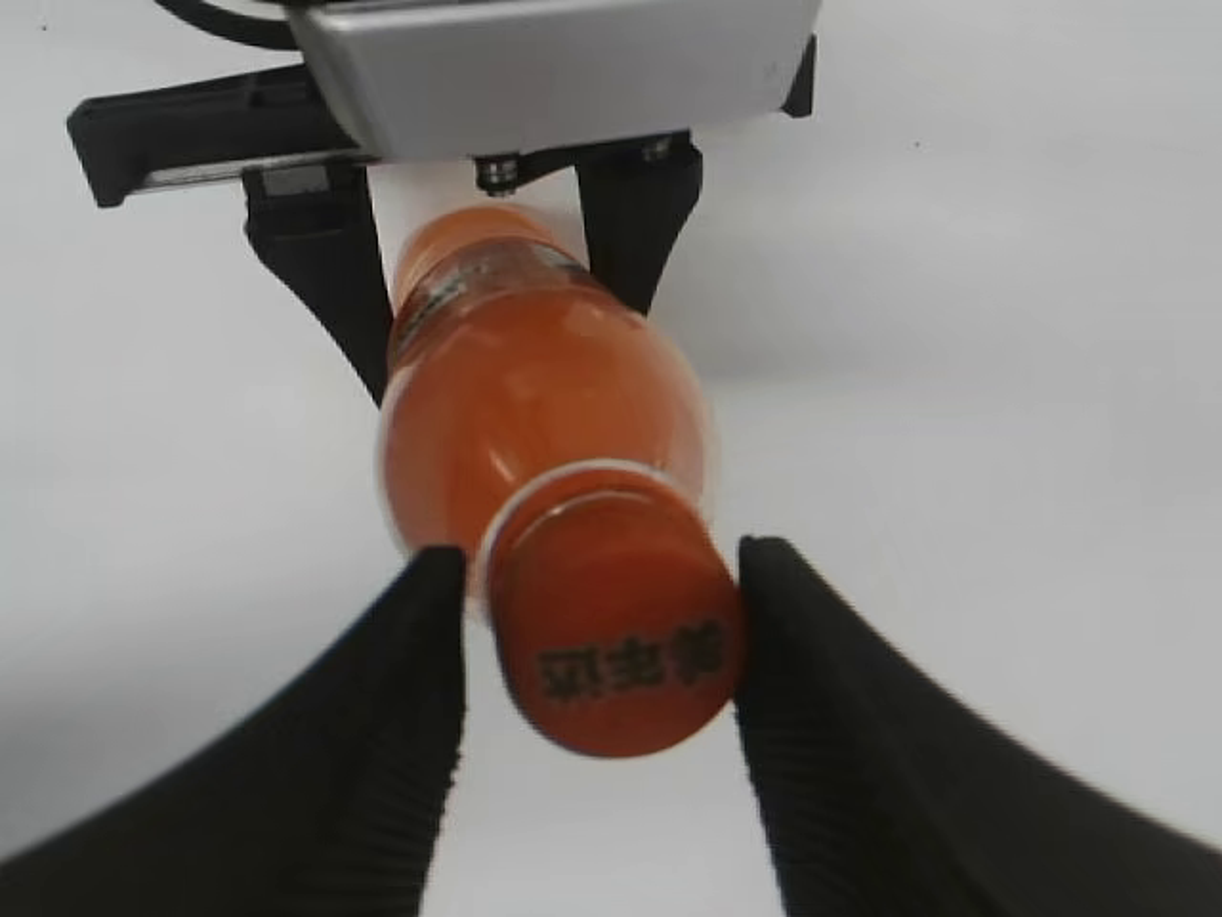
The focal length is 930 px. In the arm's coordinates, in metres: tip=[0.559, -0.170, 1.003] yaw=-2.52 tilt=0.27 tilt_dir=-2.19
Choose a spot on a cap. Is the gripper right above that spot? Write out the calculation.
Cap: at (613, 621)
Spot straight below the gripper: (606, 620)
Gap right in the image ≈ -0.005 m
Gap up in the image ≈ 0.012 m
Image right, in the arm's axes = (cos(yaw), sin(yaw)) = (cos(-2.52), sin(-2.52)) = (-0.813, -0.582)
Image up, in the arm's axes = (-sin(yaw), cos(yaw)) = (0.582, -0.813)
Move = gap right * image right + gap up * image up = -0.005 * (-0.813, -0.582) + 0.012 * (0.582, -0.813) = (0.011, -0.007) m
Target = tip + move = (0.559, -0.170) + (0.011, -0.007) = (0.570, -0.177) m
Distance to move = sqrt(0.011^2 + (-0.007)^2) = 0.013 m
Lined up (within 0.02 m)? 0.013 < 0.02, so yes
